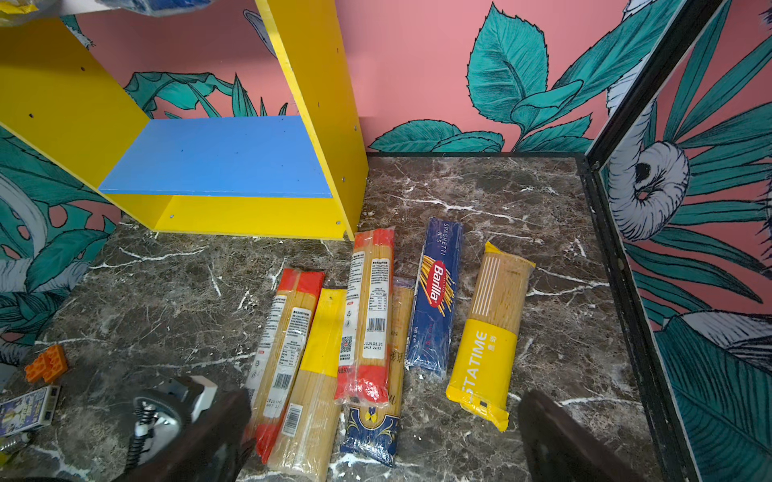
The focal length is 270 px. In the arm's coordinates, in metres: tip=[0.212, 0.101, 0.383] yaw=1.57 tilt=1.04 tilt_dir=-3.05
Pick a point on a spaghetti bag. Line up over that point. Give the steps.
Spaghetti bag: pixel (478, 387)
Spot straight below the gripper: (417, 425)
Error right in the image ~ 0.093 m
Error up in the image ~ 0.043 m
Image right, in the arm's axes = (cos(yaw), sin(yaw)) = (cos(1.57), sin(1.57)) = (0.001, 1.000)
Image up, in the arm's axes = (-sin(yaw), cos(yaw)) = (-1.000, 0.001)
Move = error right * image right + error up * image up = 0.093 * (0.001, 1.000) + 0.043 * (-1.000, 0.001) = (-0.043, 0.093) m
Target = tip + move = (0.212, 0.101) + (-0.043, 0.093) = (0.169, 0.194) m
Length of the move = sqrt((-0.043)**2 + 0.093**2) = 0.102 m
Lined up before moving (within 0.02 m)? 0.102 >= 0.02, so no
